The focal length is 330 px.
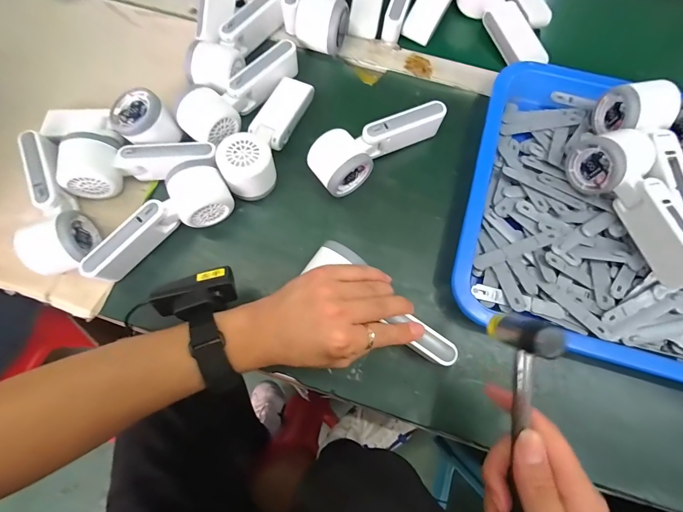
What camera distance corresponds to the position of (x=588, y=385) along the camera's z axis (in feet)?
1.108

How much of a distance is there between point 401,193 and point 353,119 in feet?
0.431

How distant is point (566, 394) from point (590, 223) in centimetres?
18.0

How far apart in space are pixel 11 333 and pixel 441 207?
771 mm

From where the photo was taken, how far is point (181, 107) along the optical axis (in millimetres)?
373

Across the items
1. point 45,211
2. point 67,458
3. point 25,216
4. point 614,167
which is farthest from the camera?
point 25,216

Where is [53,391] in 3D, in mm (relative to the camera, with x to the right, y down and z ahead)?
(-206, 97, 236)

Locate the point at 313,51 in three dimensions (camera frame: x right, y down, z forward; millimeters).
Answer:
(-37, -273, 440)

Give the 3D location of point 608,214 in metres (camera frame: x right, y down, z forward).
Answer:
(0.286, -0.044, 0.353)

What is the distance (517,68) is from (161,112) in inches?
16.42

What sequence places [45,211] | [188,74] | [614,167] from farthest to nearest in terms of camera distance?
[188,74], [45,211], [614,167]

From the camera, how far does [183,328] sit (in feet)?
0.925

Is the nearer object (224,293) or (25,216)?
(224,293)

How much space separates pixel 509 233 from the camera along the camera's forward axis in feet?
1.180

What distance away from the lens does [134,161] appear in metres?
0.367

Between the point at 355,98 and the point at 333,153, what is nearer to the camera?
the point at 333,153

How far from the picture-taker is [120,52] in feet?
1.423

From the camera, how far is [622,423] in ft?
1.083

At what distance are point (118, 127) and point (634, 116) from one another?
55.1 centimetres

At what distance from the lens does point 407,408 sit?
332mm

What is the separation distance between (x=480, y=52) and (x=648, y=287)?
0.391 metres

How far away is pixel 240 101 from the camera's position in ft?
1.294

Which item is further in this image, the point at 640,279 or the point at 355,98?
the point at 355,98
